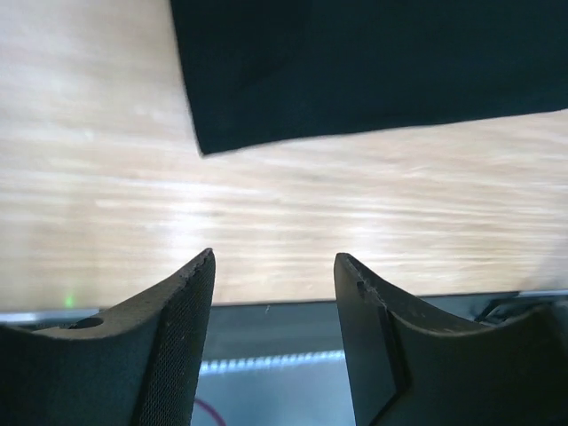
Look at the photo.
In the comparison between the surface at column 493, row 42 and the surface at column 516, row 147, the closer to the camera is the surface at column 493, row 42.
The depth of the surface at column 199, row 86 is 0.192 m.
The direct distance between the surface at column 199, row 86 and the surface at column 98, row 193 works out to 0.098 m.
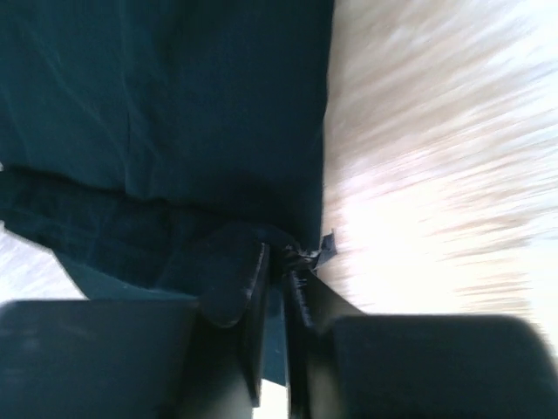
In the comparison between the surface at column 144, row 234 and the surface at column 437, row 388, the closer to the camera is the surface at column 437, row 388.
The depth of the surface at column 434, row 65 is 0.119 m.
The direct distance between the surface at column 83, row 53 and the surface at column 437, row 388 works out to 0.218 m.
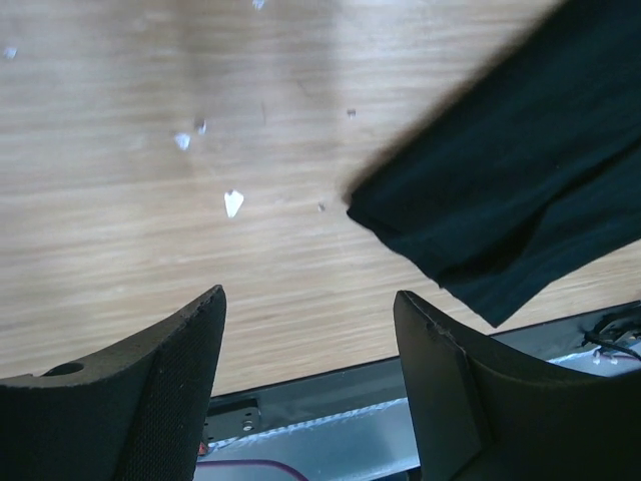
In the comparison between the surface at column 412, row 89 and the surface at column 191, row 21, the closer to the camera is the surface at column 191, row 21.
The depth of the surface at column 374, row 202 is 0.213 m.
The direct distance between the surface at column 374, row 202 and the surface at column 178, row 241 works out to 0.105 m.
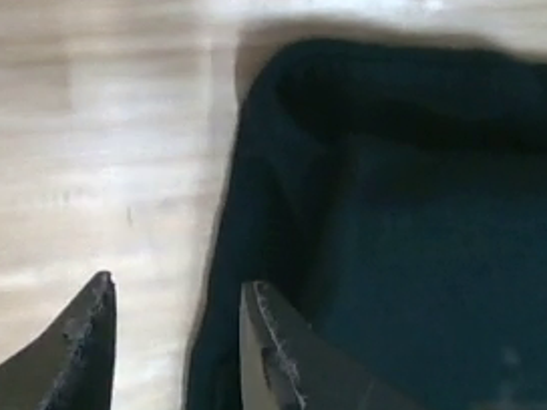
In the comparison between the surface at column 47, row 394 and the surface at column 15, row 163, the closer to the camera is the surface at column 47, row 394.
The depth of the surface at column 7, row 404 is 0.085 m.
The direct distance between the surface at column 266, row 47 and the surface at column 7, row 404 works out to 0.114 m.
